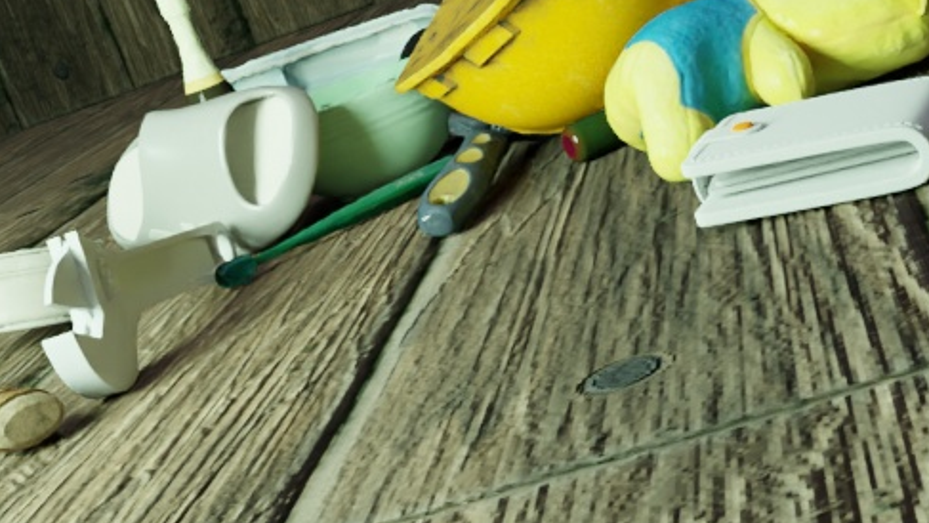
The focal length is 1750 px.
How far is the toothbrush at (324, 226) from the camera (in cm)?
111.7
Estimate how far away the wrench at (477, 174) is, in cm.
111.0
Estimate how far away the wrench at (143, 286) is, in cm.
100.2
